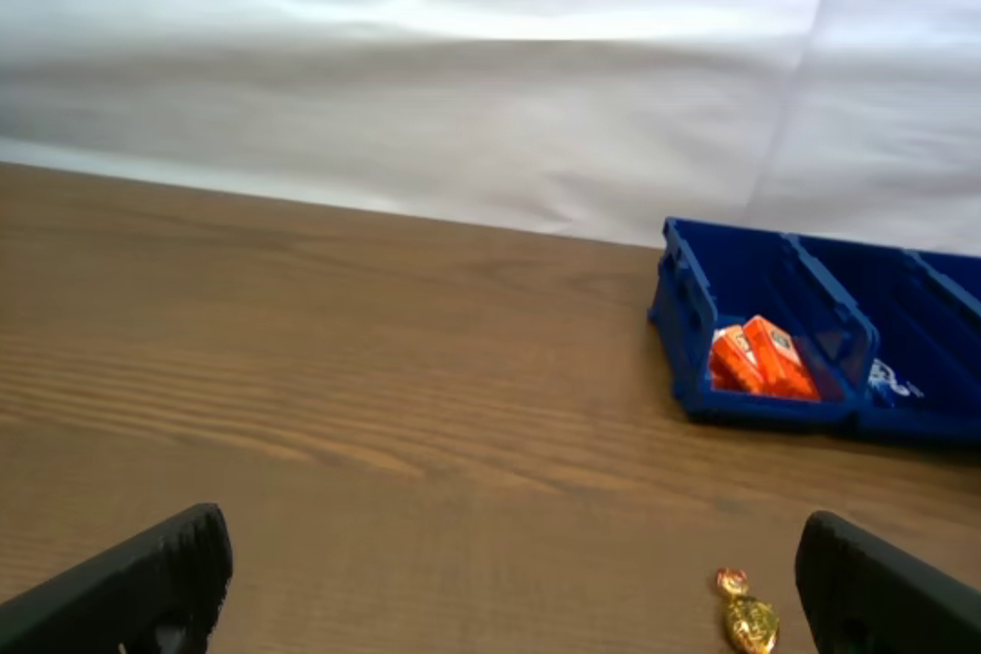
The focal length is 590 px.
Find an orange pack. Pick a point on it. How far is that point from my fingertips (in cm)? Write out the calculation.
Where the fingertips would meet: at (502, 546), depth ≈ 9.6 cm
Orange pack: at (787, 375), depth ≈ 37.4 cm
Forward = object depth − fingertip depth = 37.4 − 9.6 = 27.8 cm
Right of the fingertips ≈ 18.2 cm
Down from the fingertips ≈ -0.6 cm
Distance = √(forward² + right² + down²) = √(27.8² + 18.2² + (-0.6)²) = 33.2 cm
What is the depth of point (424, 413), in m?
0.364
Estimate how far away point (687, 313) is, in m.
0.397
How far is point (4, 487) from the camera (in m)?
0.286
